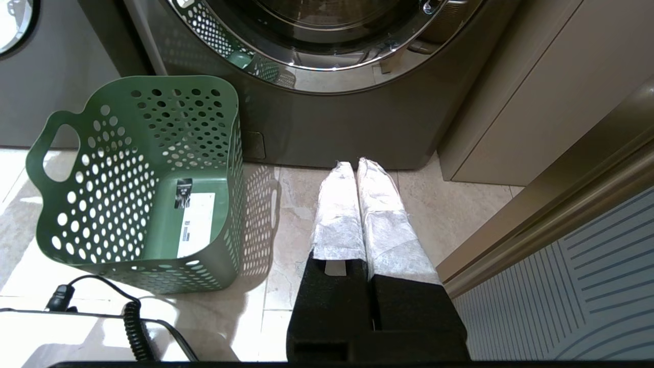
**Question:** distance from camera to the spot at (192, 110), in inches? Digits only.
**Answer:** 28.0

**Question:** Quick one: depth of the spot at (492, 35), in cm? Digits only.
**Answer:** 58.9

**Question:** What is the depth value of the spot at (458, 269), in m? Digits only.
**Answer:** 0.626

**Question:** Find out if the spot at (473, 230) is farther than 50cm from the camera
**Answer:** yes

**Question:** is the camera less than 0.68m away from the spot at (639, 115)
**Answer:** yes

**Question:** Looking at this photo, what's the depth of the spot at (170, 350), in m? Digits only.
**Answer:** 0.638

